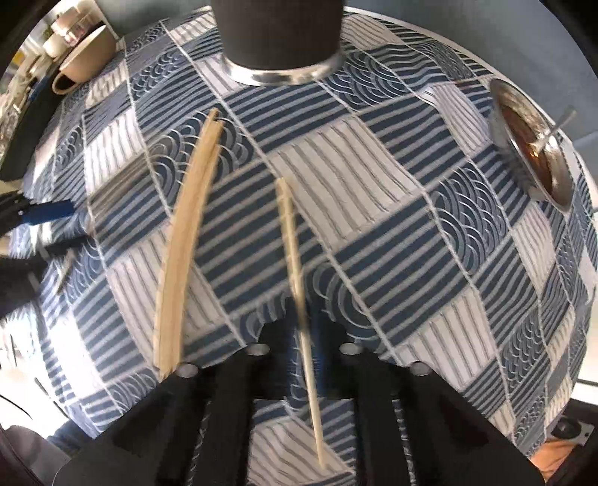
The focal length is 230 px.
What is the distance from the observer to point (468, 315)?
0.413 ft

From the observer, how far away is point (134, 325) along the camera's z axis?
12.6 cm

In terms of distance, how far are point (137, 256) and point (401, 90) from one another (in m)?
0.249

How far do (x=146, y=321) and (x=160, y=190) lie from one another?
9.2 cm

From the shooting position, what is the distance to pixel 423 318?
0.127 meters

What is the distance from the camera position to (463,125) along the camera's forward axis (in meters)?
0.147

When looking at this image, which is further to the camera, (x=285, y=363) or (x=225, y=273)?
(x=225, y=273)

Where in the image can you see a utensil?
(552, 131)

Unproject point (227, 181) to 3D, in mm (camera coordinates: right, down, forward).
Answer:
(-45, -43, 139)

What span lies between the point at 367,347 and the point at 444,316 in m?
0.057

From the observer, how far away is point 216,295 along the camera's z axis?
130mm

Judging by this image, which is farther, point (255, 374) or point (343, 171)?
point (343, 171)

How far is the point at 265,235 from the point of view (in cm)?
13.4

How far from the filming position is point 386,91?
0.492ft

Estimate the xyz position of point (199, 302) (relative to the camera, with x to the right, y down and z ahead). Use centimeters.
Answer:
(-6.0, 3.3, 12.9)

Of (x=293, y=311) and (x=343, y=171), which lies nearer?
(x=293, y=311)

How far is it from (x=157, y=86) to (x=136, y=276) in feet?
0.610

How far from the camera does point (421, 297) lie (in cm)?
12.8
